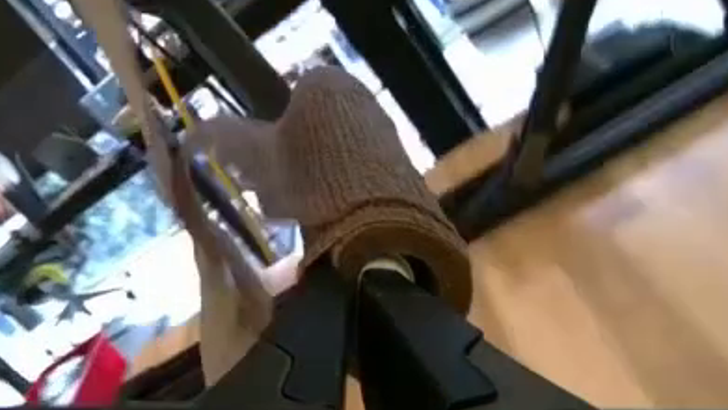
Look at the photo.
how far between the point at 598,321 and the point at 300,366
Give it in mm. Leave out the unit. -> 407
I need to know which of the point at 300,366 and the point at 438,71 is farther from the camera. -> point at 438,71
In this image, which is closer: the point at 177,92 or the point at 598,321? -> point at 598,321
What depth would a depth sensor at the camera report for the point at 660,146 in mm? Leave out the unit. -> 540
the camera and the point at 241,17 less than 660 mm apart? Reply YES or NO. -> NO.
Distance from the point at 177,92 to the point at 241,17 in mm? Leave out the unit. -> 145
